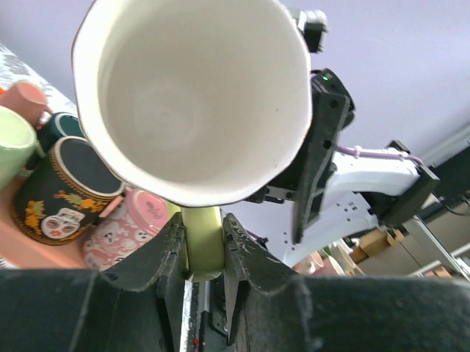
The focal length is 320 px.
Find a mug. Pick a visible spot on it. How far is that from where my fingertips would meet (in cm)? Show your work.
Where the fingertips would meet: at (203, 219), depth ≈ 14.9 cm
Mug: at (192, 93), depth ≈ 15.4 cm
Ahead = object depth - fingertip depth = 15.4 - 14.9 = 0.5 cm
Right of the fingertips ≈ -0.6 cm
Down from the fingertips ≈ -6.1 cm
Distance = √(ahead² + right² + down²) = √(0.5² + (-0.6)² + (-6.1)²) = 6.1 cm
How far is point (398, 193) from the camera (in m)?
0.500
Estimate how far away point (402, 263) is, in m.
4.008
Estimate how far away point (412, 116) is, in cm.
78.5
